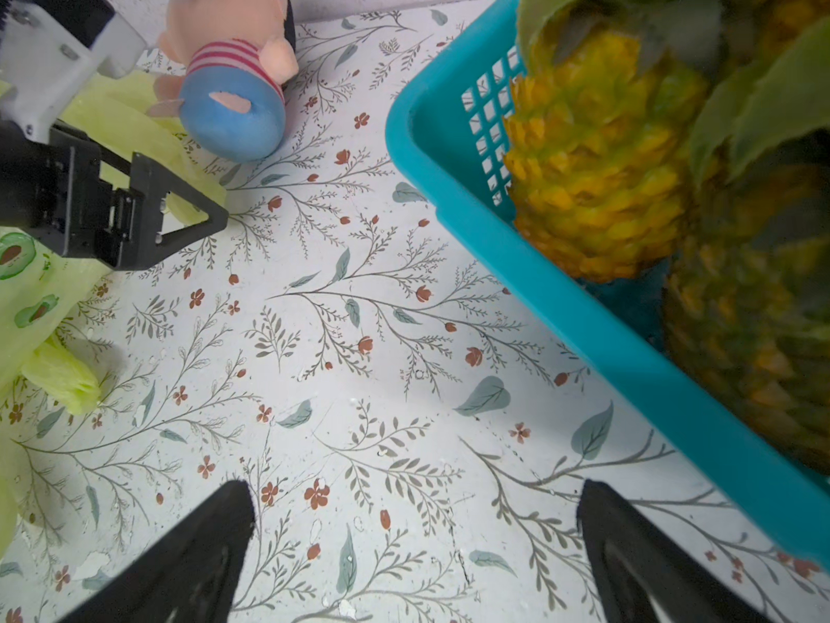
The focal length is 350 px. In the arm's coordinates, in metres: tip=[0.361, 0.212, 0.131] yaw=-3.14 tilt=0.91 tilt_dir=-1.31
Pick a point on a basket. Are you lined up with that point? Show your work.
Basket: pixel (569, 319)
Going straight down, the gripper lands at: (482, 485)
Gap right in the image: about 0.047 m
Gap up in the image: about 0.050 m
Image right, in the arm's axes = (cos(yaw), sin(yaw)) = (cos(-3.14), sin(-3.14)) = (-1.000, -0.002)
Image up, in the arm's axes = (-sin(yaw), cos(yaw)) = (0.002, -1.000)
Move = gap right * image right + gap up * image up = 0.047 * (-1.000, -0.002) + 0.050 * (0.002, -1.000) = (-0.047, -0.050) m
Target = tip + move = (0.361, 0.212) + (-0.047, -0.050) = (0.314, 0.162) m
Length of the move = sqrt((-0.047)^2 + (-0.050)^2) = 0.069 m
Lined up (within 0.02 m)? 0.069 >= 0.02, so no
